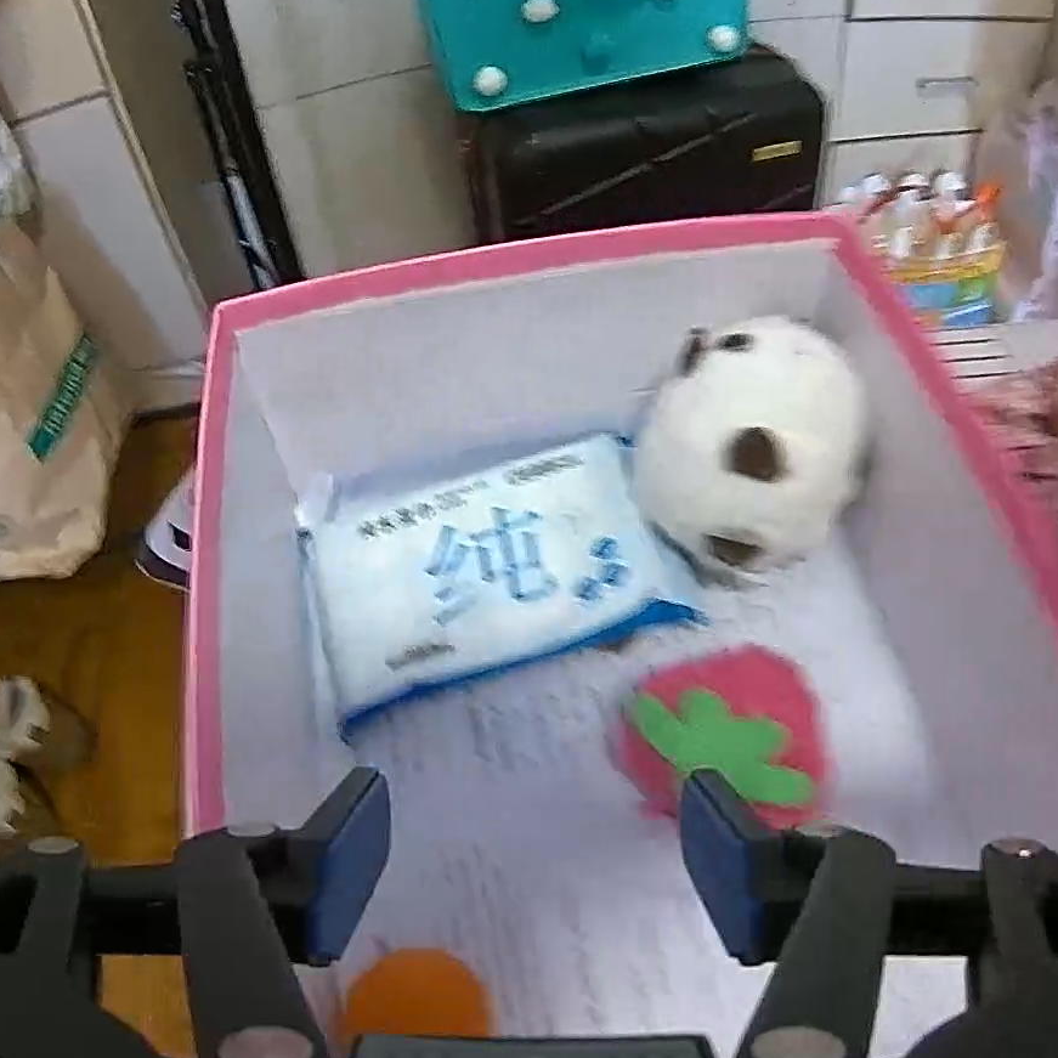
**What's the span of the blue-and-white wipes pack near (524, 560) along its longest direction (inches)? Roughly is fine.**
4 inches

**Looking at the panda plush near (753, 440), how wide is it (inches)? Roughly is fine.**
3 inches

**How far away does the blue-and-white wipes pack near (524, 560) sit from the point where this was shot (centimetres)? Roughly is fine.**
30 centimetres

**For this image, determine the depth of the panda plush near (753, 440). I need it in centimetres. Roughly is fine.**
25 centimetres

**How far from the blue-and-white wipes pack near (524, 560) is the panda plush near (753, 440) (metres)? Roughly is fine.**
0.09 metres

